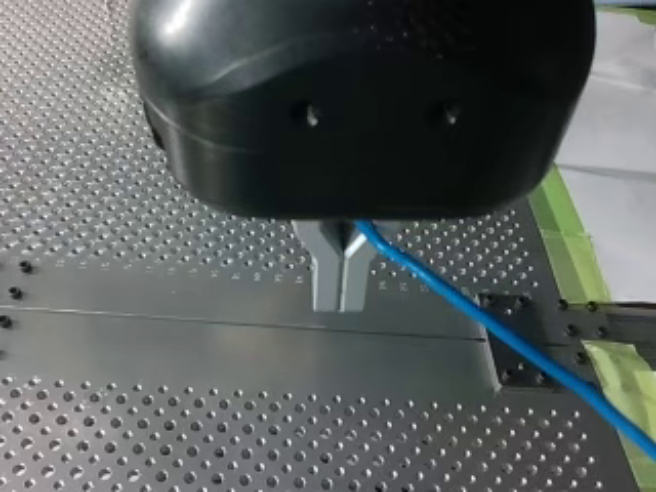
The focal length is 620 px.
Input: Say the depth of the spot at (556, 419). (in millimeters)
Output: 520 millimeters
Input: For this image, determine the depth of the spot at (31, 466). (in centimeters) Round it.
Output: 43 centimeters
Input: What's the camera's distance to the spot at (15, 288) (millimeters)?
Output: 528 millimeters
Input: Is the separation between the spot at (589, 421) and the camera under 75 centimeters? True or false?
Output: true
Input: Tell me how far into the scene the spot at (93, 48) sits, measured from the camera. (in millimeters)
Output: 799 millimeters
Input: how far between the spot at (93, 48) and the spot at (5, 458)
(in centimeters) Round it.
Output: 55 centimeters
